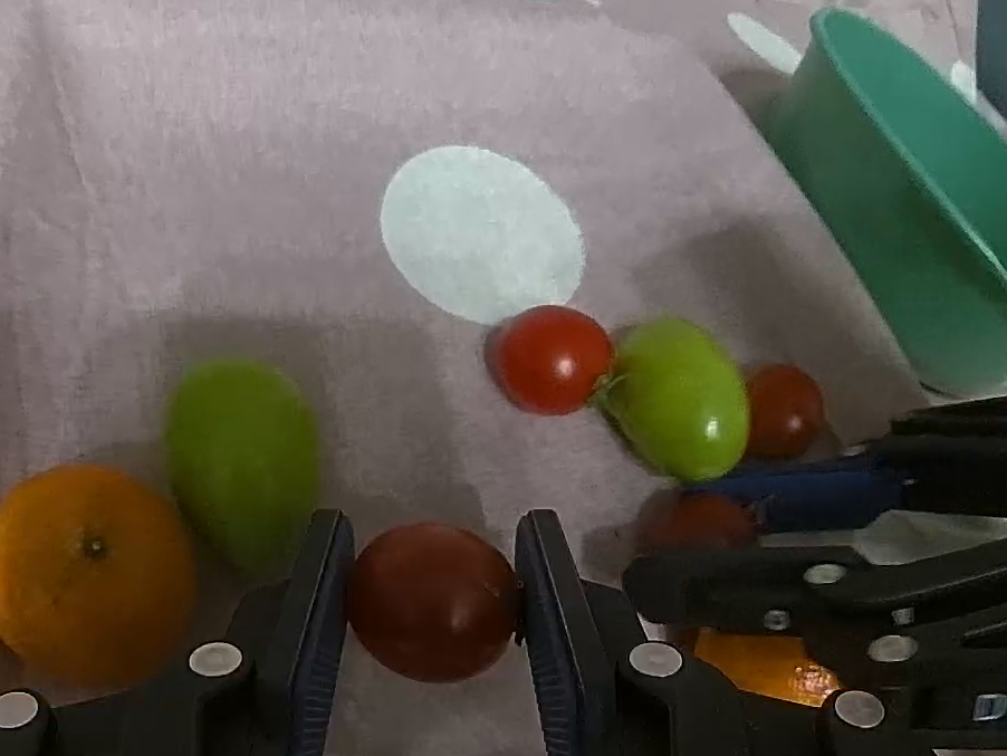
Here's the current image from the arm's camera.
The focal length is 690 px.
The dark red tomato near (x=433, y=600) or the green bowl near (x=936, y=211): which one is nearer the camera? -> The dark red tomato
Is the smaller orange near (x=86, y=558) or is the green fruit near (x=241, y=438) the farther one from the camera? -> The green fruit
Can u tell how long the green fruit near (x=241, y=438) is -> Roughly 4.4 cm
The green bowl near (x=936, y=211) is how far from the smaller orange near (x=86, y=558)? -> Roughly 26.3 cm
